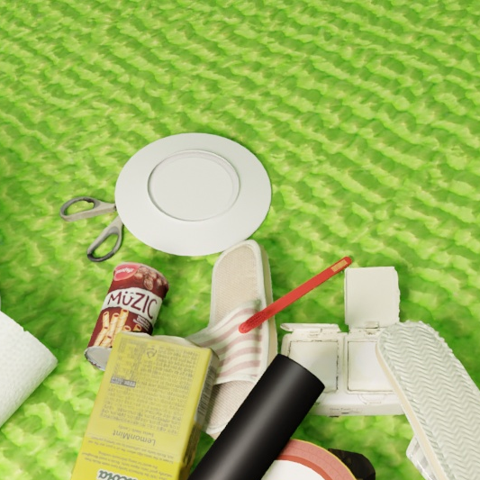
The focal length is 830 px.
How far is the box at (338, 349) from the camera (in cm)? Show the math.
Edge pixels: (350, 267), (349, 415)
Actual span: about 16.6 cm
Apparent span = sqrt((350 - 349)^2 + (415 - 267)^2) = 148 px
Distance from the camera = focal length * actual span / apparent span = 830 * 16.6 / 148 = 93.1 cm
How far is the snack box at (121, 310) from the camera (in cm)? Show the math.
Edge pixels: (141, 263), (103, 370)
Actual span: about 13.6 cm
Apparent span = sqrt((141 - 103)^2 + (370 - 263)^2) = 114 px
Distance from the camera = focal length * actual span / apparent span = 830 * 13.6 / 114 = 99.0 cm
